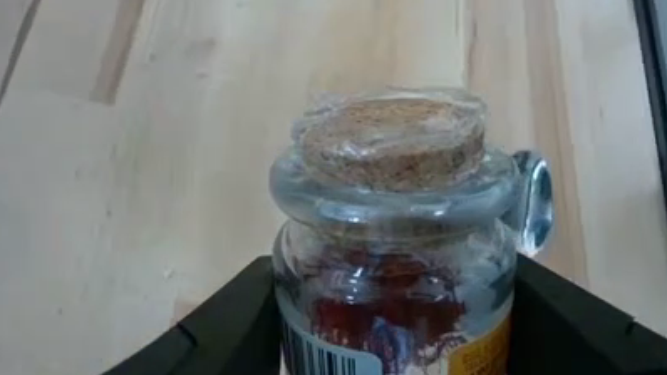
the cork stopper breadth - 2.7 cm.
